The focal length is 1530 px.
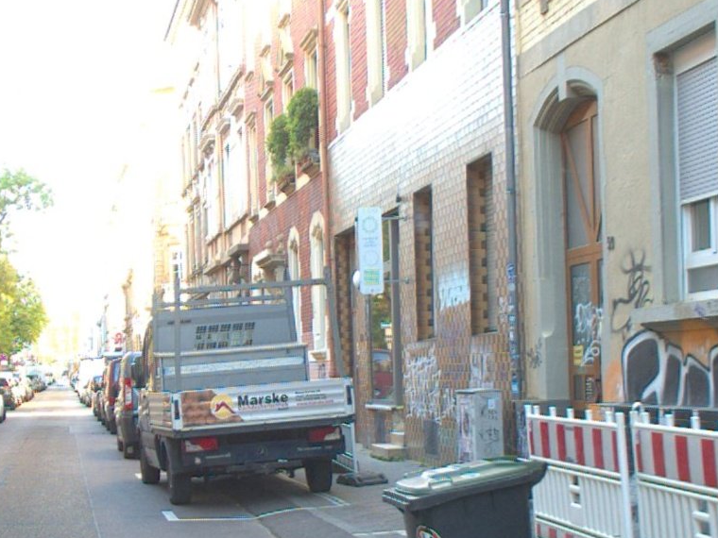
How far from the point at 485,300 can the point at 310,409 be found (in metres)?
3.00

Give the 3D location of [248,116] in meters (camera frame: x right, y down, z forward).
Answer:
(-2.84, -3.72, 39.44)

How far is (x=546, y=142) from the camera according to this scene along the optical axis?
53.8 ft

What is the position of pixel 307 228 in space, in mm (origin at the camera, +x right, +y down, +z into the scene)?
(-1078, -797, 31719)

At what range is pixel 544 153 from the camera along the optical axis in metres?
16.4

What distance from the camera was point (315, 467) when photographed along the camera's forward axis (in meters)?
18.6

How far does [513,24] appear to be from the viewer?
55.9 feet

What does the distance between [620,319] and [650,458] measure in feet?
15.4

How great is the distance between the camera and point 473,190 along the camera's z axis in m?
19.1

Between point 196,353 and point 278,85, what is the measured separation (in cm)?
1685

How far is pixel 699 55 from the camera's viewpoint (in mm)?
12641

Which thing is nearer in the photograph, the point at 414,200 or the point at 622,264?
the point at 622,264

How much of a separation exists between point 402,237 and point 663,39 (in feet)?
32.8

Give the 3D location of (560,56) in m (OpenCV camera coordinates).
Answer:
(2.00, -2.02, 15.63)

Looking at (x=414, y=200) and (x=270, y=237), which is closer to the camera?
(x=414, y=200)

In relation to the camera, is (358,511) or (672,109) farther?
(358,511)

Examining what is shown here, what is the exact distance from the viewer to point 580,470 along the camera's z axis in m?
10.8

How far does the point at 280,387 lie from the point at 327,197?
11.9m

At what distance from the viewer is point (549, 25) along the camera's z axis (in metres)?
16.1

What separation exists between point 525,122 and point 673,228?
159 inches

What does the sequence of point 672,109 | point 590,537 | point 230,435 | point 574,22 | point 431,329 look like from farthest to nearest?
1. point 431,329
2. point 230,435
3. point 574,22
4. point 672,109
5. point 590,537

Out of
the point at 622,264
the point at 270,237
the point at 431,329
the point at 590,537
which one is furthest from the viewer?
the point at 270,237

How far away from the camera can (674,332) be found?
1286cm
